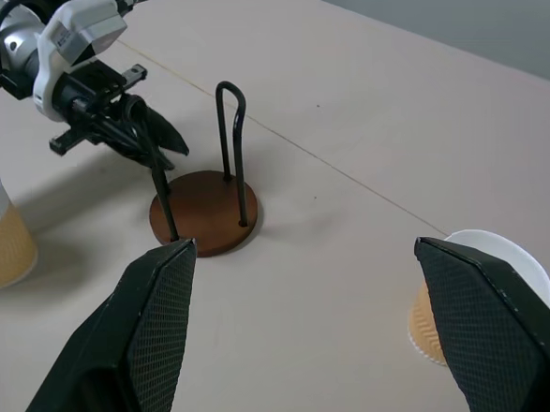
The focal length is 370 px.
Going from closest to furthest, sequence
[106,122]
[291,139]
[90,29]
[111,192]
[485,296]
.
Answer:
[485,296], [90,29], [106,122], [111,192], [291,139]

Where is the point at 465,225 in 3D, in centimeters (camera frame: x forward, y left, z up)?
(37.0, -18.9, -1.9)

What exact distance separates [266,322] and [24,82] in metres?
0.274

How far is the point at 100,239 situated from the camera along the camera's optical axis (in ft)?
1.128

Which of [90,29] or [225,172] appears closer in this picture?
[90,29]

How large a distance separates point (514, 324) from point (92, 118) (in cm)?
30.8

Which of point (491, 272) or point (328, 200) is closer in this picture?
point (491, 272)

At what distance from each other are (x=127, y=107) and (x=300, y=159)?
20.0 cm

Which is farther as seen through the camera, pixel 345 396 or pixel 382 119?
pixel 382 119

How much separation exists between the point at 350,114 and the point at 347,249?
0.741ft

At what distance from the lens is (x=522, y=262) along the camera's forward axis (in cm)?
24.7

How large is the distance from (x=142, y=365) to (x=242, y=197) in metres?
0.287

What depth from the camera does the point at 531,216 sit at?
0.382 metres

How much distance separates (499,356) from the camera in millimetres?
68

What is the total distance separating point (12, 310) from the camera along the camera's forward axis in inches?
11.59

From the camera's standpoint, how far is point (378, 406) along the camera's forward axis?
25.4cm

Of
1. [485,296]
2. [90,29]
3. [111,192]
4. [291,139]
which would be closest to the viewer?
[485,296]

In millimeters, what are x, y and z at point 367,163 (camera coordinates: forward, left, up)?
(430, -107, 49)

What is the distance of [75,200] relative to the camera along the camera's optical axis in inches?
14.77

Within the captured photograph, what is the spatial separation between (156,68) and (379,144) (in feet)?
1.178

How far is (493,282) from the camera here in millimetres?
72

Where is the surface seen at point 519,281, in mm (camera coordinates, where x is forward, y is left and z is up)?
(72, -48, -15)

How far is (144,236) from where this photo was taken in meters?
0.348
